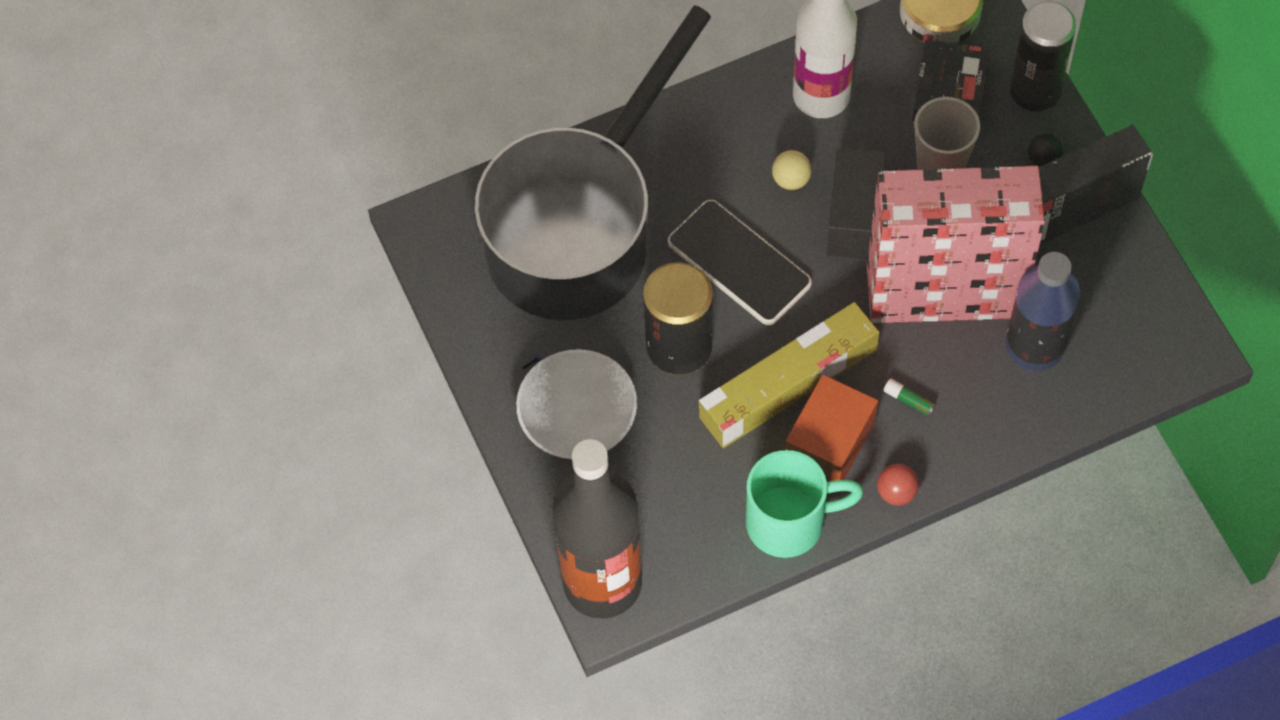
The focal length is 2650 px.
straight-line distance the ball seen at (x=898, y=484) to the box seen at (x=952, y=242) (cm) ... 24
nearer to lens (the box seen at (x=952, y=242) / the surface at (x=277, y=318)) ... box seen at (x=952, y=242)
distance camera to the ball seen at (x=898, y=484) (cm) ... 252
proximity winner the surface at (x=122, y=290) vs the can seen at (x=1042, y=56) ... can seen at (x=1042, y=56)
